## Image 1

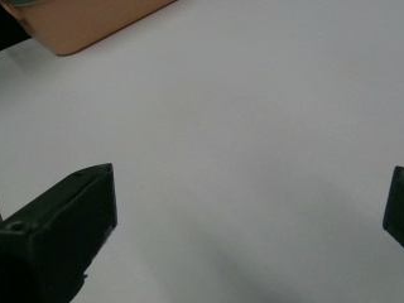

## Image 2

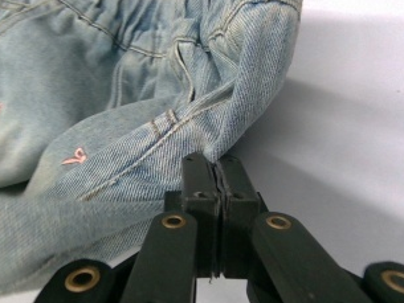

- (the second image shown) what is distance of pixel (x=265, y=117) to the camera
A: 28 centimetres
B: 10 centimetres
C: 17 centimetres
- C
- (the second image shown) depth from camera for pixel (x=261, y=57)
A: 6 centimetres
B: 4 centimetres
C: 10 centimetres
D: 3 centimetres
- C
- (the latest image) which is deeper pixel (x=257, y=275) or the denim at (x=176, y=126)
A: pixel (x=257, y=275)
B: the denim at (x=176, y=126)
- B
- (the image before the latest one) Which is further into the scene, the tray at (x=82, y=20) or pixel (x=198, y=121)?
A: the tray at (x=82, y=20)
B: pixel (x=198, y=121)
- A
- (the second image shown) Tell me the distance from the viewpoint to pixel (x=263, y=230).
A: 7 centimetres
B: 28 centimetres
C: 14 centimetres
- A
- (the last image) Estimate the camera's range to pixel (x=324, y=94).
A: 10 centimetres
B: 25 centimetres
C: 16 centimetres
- C
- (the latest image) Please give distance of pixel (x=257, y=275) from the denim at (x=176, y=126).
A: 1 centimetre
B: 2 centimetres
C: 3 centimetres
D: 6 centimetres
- D
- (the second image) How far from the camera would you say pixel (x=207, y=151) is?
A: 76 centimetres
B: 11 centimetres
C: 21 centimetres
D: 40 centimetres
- B
